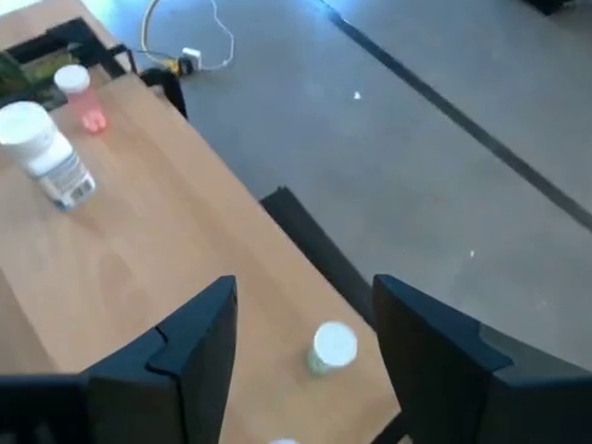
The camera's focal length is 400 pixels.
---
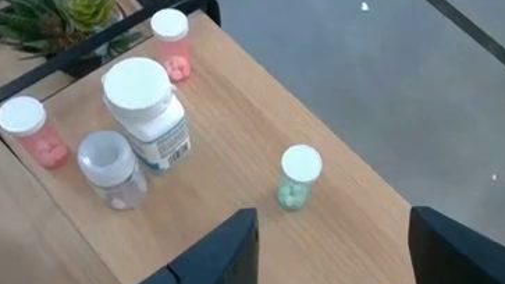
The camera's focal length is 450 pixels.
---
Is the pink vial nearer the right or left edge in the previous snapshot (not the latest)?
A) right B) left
B)

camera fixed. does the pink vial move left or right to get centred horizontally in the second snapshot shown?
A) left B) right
B)

